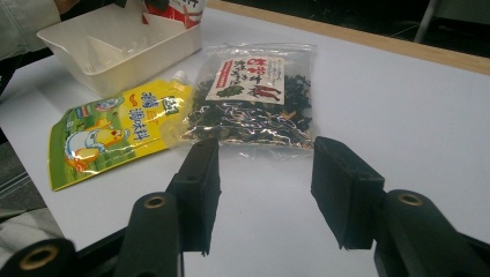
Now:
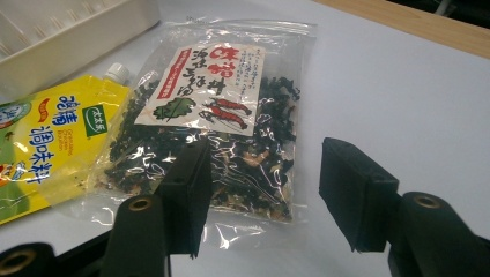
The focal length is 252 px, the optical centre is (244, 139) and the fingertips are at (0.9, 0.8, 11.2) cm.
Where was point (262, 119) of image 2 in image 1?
[289, 96]
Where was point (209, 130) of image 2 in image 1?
[256, 101]
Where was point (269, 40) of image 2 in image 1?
[286, 54]
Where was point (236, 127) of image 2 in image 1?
[272, 100]
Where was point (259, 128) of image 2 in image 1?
[287, 100]
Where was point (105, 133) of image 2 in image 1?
[177, 113]
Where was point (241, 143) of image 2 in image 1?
[277, 108]
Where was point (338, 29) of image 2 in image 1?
[331, 48]
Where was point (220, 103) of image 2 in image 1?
[260, 88]
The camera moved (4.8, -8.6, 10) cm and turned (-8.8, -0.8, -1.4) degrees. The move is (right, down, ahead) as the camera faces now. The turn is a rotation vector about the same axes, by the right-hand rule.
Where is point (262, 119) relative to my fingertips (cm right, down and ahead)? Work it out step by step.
In image 1: (289, 96)
Lens distortion: small
Without the rotation = (289, 96) rotated by (8.8, 0.8, 1.4) degrees = (296, 56)
Disparity in y = 56 − 119 = -63 px
Pixels from centre = 56 − 139 = -83 px
Depth = (focal length × move down − pixels from centre × move ahead) ÷ disparity = (252 × (-8.6) − (-83) × 10) ÷ (-63) = (-2167.2 − (-830)) ÷ (-63) = -1337.2 ÷ (-63) = 21.2 cm
Right of the camera = (x − centre x) × depth ÷ focal length = (262 − 244) × 21.2 ÷ 252 = 1.5 cm
Down from the camera = (y − centre y) × depth ÷ focal length = (119 − 139) × 21.2 ÷ 252 = -1.7 cm
Offset = (right, down, depth) − fingertips = (1.5, -1.7, 21.2) − (0.9, 0.8, 11.2) = (0.6, -2.5, 10.0) cm
Is that point where the fingertips would close? no
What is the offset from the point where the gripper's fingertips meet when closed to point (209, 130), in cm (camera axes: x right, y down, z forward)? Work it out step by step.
In image 1: (256, 101)
Lens distortion: small
Without the rotation = (256, 101) rotated by (8.8, 0.8, 1.4) degrees = (261, 60)
Disparity in y = 60 − 130 = -70 px
Pixels from centre = 60 − 139 = -79 px
Depth = (focal length × move down − pixels from centre × move ahead) ÷ disparity = (252 × (-8.6) − (-79) × 10) ÷ (-70) = (-2167.2 − (-790)) ÷ (-70) = -1377.2 ÷ (-70) = 19.7 cm
Right of the camera = (x − centre x) × depth ÷ focal length = (209 − 244) × 19.7 ÷ 252 = -2.7 cm
Down from the camera = (y − centre y) × depth ÷ focal length = (130 − 139) × 19.7 ÷ 252 = -0.7 cm
Offset = (right, down, depth) − fingertips = (-2.7, -0.7, 19.7) − (0.9, 0.8, 11.2) = (-3.6, -1.5, 8.5) cm
Is that point where the fingertips would close? no
